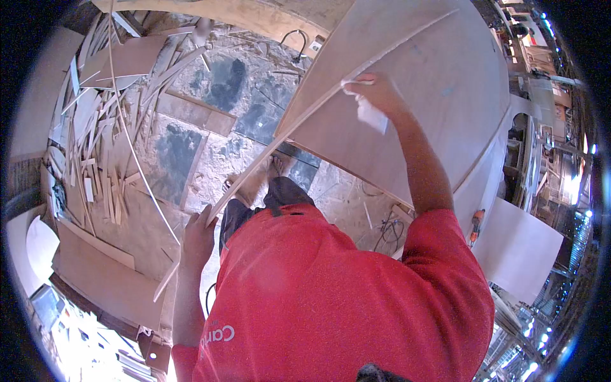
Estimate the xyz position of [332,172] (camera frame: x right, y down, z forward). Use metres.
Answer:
(0.199, -0.190, 1.469)

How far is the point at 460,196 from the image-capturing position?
29.25 inches

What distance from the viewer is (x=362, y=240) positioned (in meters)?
1.786

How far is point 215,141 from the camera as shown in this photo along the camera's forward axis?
45.68 inches

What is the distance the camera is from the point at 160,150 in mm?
1038

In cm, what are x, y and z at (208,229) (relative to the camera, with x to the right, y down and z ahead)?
(-22.2, 7.2, 40.1)

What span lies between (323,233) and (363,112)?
0.262 metres

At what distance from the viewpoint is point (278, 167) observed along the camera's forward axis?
133.0 cm

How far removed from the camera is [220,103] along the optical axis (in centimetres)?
110.4

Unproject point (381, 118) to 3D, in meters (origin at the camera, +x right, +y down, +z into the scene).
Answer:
(0.169, -0.180, 0.392)

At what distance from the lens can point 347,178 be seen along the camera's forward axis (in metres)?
1.539

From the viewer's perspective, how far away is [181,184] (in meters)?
1.147

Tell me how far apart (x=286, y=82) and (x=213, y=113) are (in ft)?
1.795

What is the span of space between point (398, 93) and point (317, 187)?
45.21 inches

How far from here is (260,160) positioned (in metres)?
0.405
